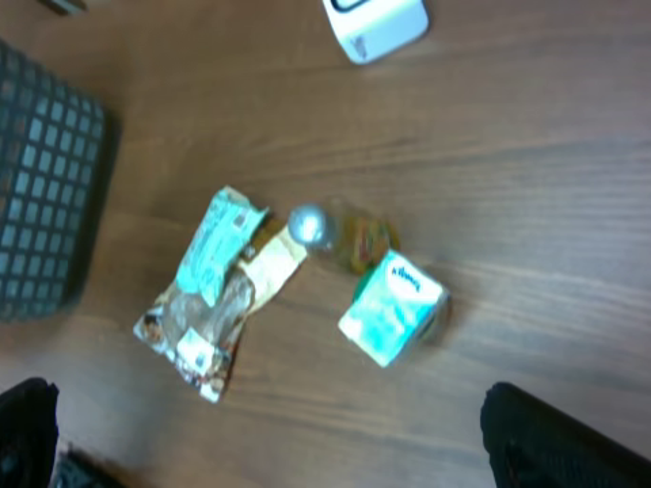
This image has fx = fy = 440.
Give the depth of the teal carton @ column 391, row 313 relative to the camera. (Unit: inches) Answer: I'd estimate 13.1 inches.
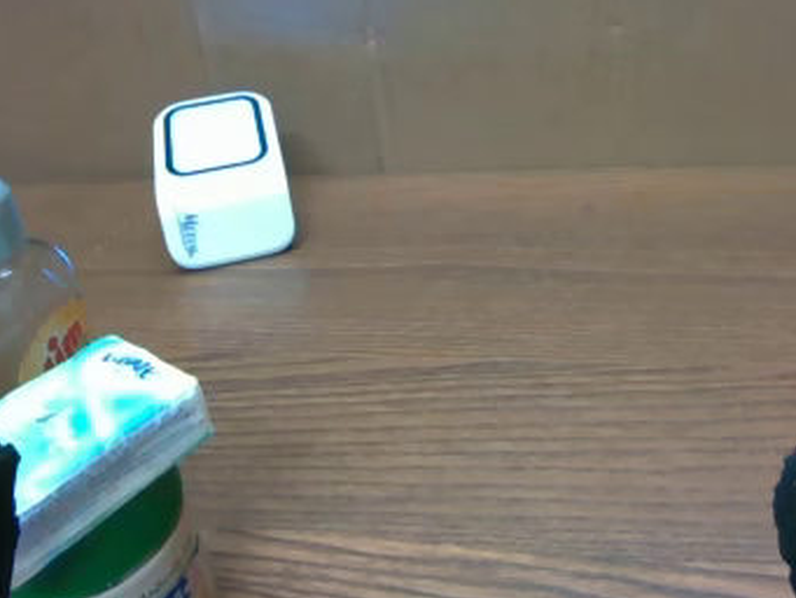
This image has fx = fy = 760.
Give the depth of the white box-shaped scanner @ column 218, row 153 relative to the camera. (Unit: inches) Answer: I'd estimate 21.4 inches.
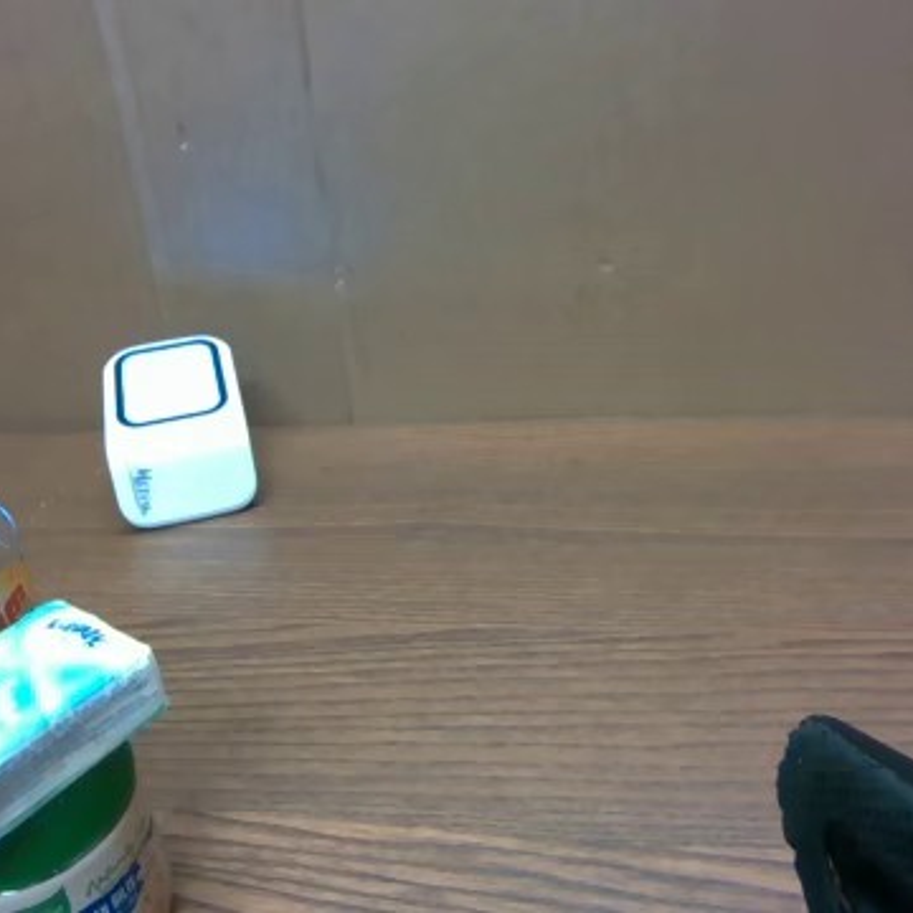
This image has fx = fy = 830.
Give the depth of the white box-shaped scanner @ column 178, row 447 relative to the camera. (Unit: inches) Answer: I'd estimate 20.4 inches.
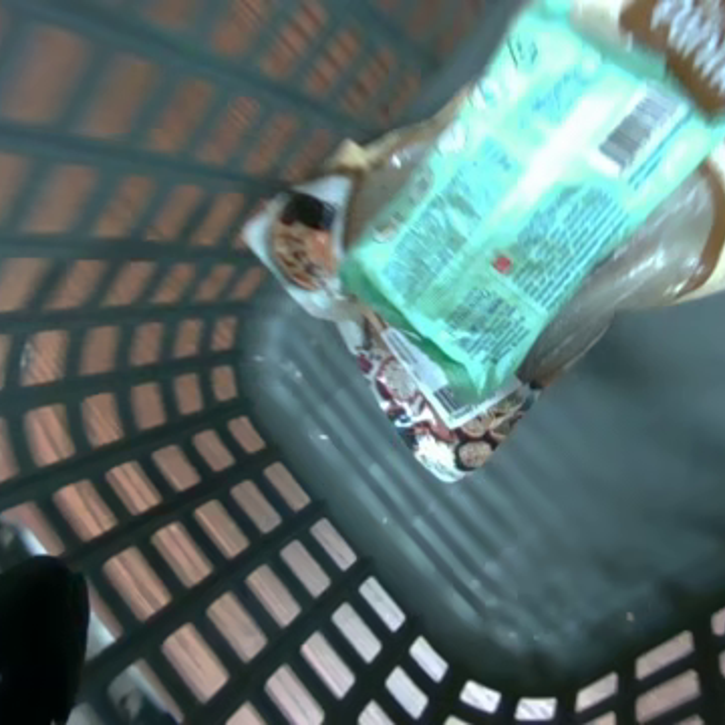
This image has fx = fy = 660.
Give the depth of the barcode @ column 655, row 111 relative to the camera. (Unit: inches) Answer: I'd estimate 8.0 inches.
